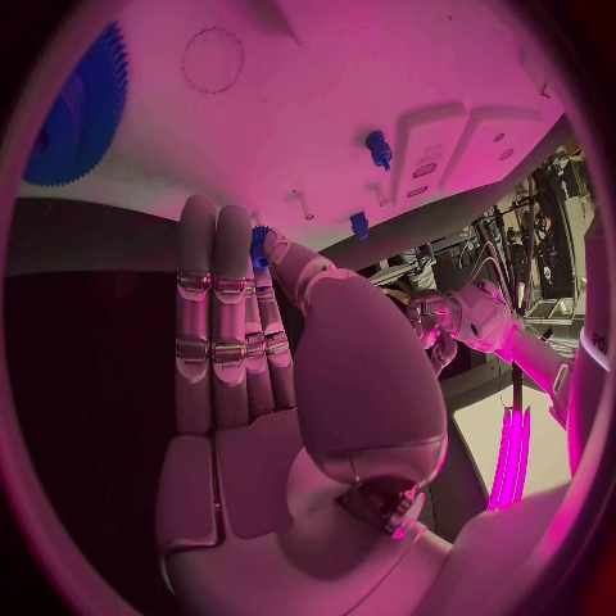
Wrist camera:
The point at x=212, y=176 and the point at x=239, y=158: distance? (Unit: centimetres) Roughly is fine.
about 2 cm
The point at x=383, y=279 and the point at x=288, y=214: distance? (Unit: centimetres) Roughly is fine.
about 150 cm
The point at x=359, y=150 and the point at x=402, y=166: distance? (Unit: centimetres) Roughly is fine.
about 4 cm
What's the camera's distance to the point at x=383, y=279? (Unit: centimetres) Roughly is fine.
about 146 cm
